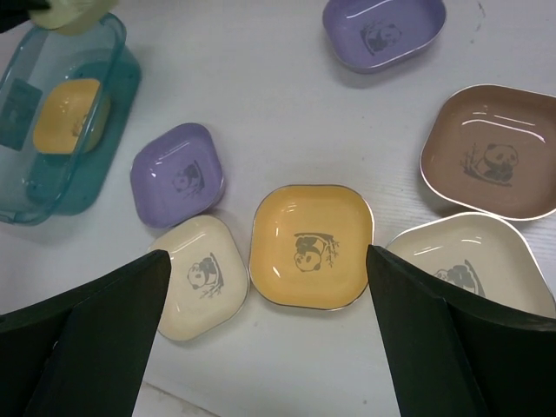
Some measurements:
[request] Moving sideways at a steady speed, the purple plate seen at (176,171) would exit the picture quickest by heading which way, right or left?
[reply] left
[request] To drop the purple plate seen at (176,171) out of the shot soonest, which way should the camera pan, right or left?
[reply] right
